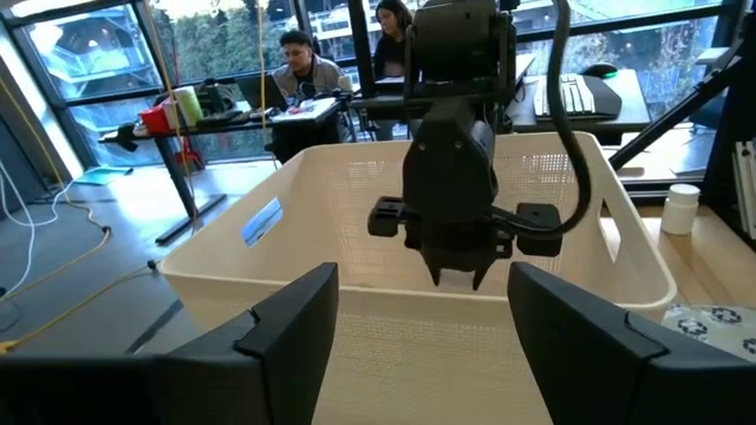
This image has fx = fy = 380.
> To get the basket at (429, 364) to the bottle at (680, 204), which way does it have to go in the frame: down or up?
up
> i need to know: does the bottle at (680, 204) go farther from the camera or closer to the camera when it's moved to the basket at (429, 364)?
closer
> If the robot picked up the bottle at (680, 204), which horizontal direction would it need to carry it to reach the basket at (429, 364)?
left
